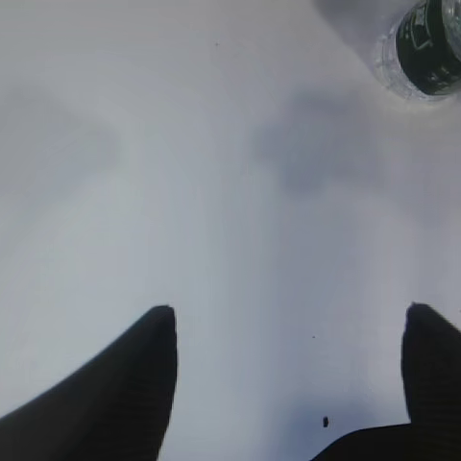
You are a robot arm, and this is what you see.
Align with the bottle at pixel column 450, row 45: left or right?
Right.

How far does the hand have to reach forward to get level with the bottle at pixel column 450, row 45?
~6 inches.

